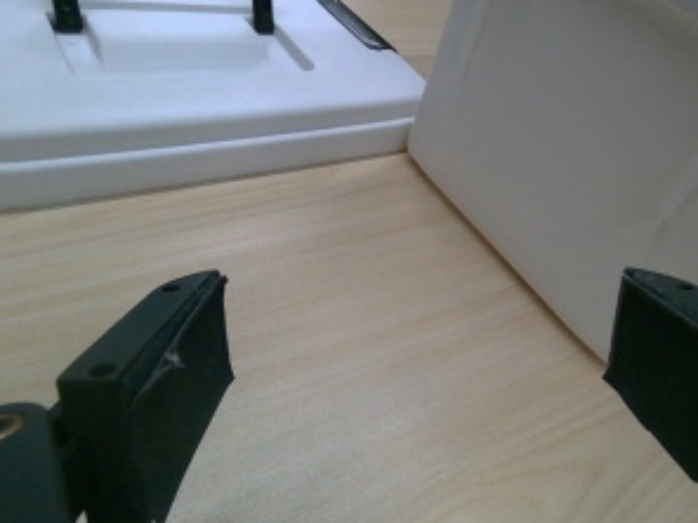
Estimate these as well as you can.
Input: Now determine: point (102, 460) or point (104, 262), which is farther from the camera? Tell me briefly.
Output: Point (104, 262) is further away.
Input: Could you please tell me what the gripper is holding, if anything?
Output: The gripper isn't holding anything; its jaws are open and empty.
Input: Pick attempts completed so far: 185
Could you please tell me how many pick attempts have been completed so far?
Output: So far, 185 pick attempts have been completed.
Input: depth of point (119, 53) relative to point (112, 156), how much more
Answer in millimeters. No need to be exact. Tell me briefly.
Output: Point (119, 53) sits 37 mm further back.
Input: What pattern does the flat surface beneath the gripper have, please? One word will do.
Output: Woodgrain
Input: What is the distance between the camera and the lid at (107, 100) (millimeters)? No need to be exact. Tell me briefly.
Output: Roughly 217 mm.
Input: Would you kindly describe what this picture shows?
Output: Two dark gripper jaws are open above a light wood-grain surface, with a white plastic object with black fittings behind and a plain pale panel on the right.
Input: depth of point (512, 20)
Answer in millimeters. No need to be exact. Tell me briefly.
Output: It's roughly 208 mm from the lens.
